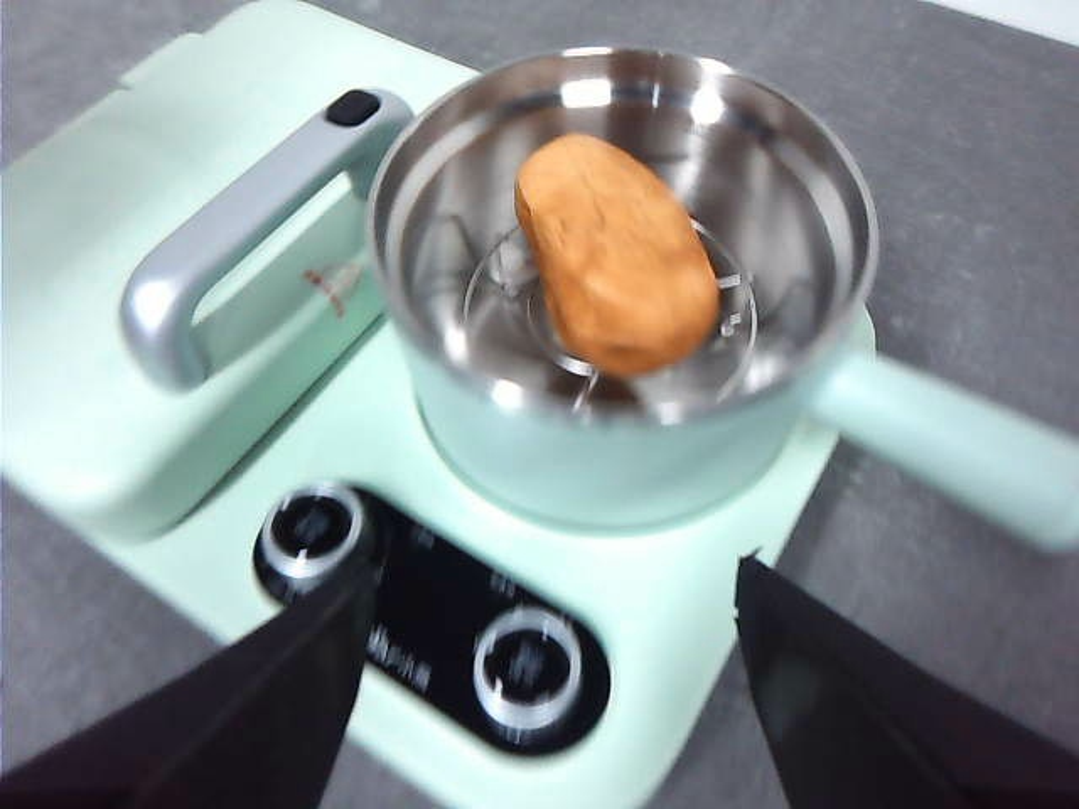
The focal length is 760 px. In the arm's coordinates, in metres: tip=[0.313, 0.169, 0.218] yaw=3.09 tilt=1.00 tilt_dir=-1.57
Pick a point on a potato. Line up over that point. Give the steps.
Potato: pixel (631, 294)
Spot straight below the gripper: (582, 763)
Error right in the image ≈ 0.019 m
Error up in the image ≈ 0.114 m
Image right, in the arm's axes = (cos(yaw), sin(yaw)) = (cos(3.09), sin(3.09)) = (-0.999, 0.052)
Image up, in the arm's axes = (-sin(yaw), cos(yaw)) = (-0.052, -0.999)
Move = error right × image right + error up × image up = 0.019 × (-0.999, 0.052) + 0.114 × (-0.052, -0.999) = (-0.025, -0.113) m
Goal = tip + move = (0.313, 0.169) + (-0.025, -0.113) = (0.288, 0.056) m
Distance to move = √((-0.025)² + (-0.113)²) = 0.116 m
Already lined up (within 0.02 m)? 0.116 ≥ 0.02, so no
